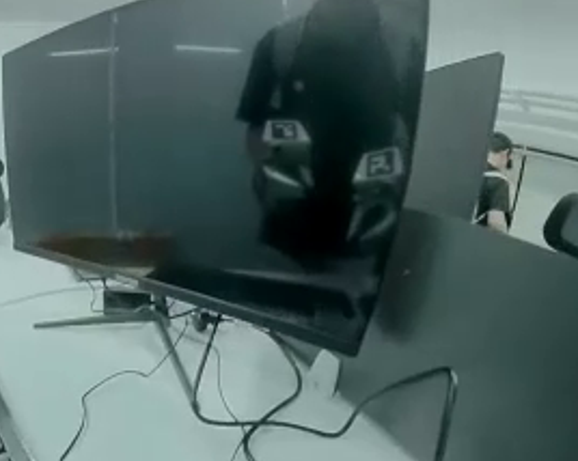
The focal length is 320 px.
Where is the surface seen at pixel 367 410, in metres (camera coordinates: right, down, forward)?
(0.108, 0.211, 0.372)

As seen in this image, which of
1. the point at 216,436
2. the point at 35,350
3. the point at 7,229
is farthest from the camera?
the point at 7,229

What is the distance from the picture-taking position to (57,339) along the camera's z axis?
386 mm

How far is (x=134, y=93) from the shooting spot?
0.36 metres

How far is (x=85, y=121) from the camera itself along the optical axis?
1.274ft

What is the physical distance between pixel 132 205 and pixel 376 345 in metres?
0.34

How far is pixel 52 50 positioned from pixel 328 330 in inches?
20.77

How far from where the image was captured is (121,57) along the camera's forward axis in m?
0.36

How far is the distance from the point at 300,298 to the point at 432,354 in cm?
14.6

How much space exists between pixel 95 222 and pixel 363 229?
1.130 feet

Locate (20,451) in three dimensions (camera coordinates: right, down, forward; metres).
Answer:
(-0.220, 0.181, 0.167)

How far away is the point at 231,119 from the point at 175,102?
0.234ft

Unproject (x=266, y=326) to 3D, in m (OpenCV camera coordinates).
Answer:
(-0.022, 0.107, 0.361)

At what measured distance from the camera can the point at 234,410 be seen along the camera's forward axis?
339mm

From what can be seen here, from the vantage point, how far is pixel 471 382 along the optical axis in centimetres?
28.7

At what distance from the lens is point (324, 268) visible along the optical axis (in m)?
0.34

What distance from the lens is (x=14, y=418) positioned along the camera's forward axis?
8.44 inches

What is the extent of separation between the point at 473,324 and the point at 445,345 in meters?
0.04

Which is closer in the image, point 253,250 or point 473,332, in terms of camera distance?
point 473,332

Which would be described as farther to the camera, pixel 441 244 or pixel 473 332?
pixel 441 244

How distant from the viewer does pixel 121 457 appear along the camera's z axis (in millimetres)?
222

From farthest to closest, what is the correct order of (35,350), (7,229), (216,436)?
(7,229), (35,350), (216,436)

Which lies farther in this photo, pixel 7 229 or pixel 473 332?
pixel 7 229
